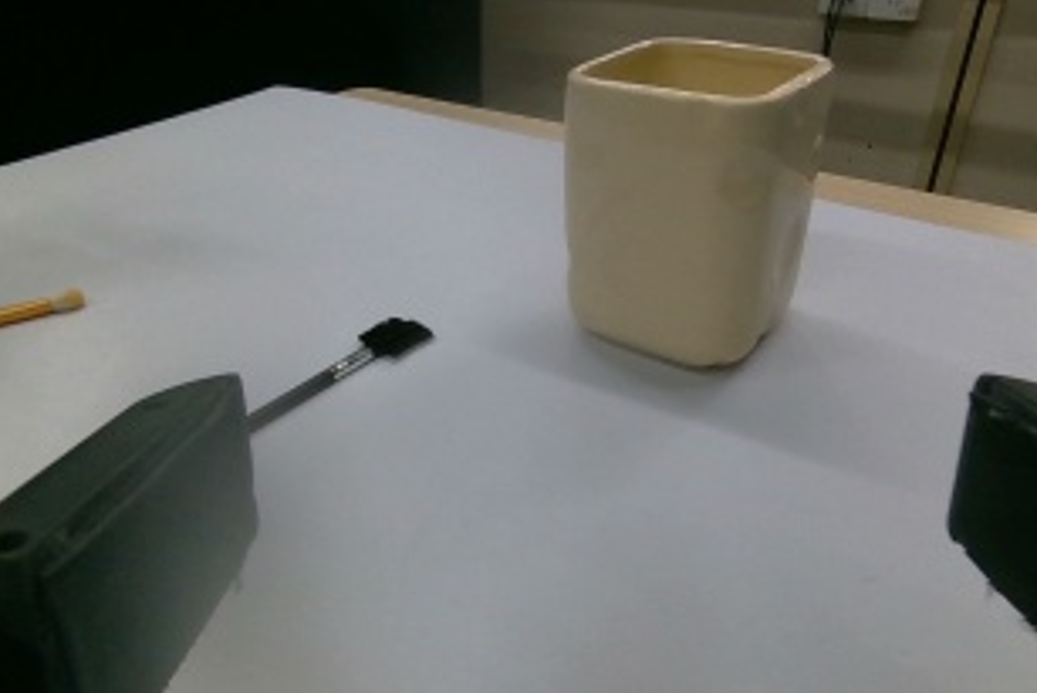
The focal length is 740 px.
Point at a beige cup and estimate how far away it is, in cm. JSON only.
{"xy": [694, 113], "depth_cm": 24.0}
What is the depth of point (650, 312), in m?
0.29
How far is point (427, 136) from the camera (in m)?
0.56
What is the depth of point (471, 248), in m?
0.40
